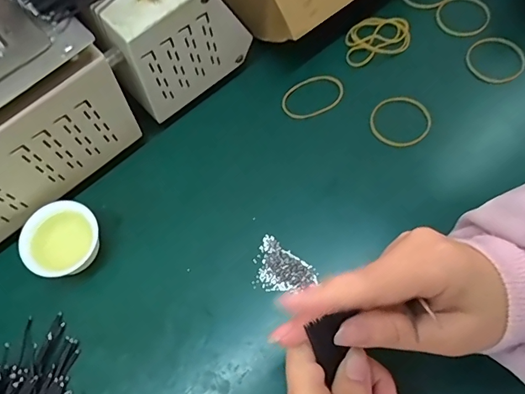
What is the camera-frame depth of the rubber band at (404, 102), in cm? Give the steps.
Edges: (368, 122), (432, 122)
Physical size across the view ~ 5.0 cm
Size in the image = 432 - 368 = 64 px
Focal length ~ 430 px
Depth = focal length * physical size / size in the image = 430 * 5.0 / 64 = 33.6 cm
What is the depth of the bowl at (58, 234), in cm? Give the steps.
Edges: (18, 240), (99, 240)
Physical size across the view ~ 5.9 cm
Size in the image = 99 - 18 = 81 px
Depth = focal length * physical size / size in the image = 430 * 5.9 / 81 = 31.3 cm
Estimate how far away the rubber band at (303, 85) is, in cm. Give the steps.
Edges: (282, 109), (343, 84)
Physical size across the view ~ 5.4 cm
Size in the image = sqrt((343 - 282)**2 + (109 - 84)**2) = 66 px
Depth = focal length * physical size / size in the image = 430 * 5.4 / 66 = 35.2 cm
